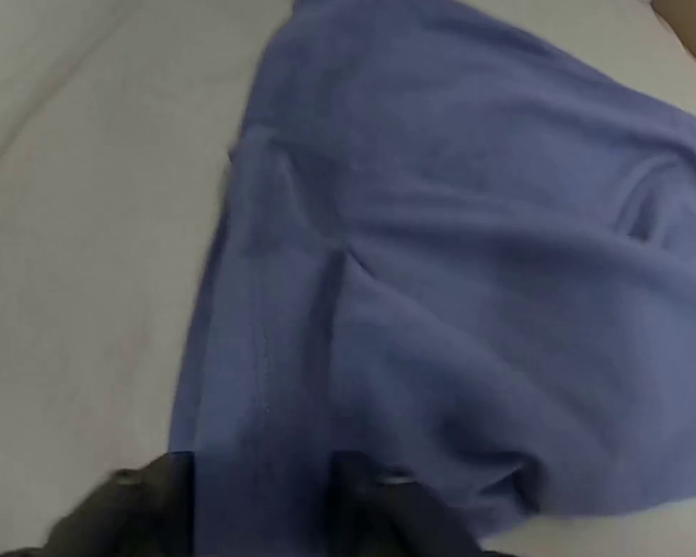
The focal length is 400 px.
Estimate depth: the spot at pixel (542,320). 0.192 meters.
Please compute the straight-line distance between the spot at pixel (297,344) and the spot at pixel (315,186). 0.077 meters.
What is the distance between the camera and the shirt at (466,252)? 0.192 meters.
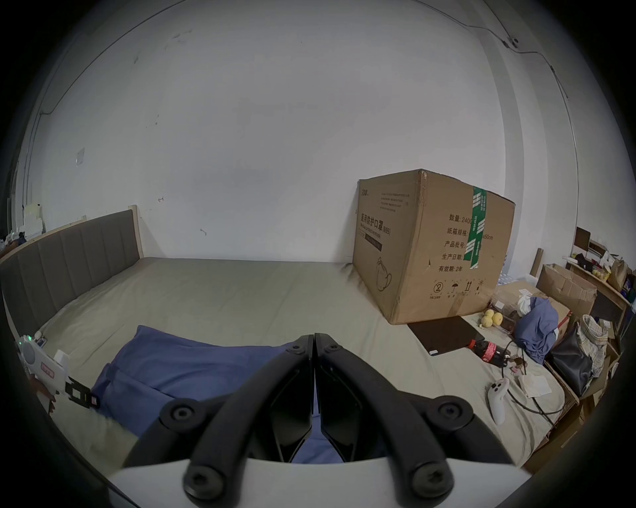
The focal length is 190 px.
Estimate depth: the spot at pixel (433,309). 0.575 meters.
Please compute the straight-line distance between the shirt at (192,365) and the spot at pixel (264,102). 1.228 meters.
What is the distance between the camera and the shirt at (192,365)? 0.342 meters.
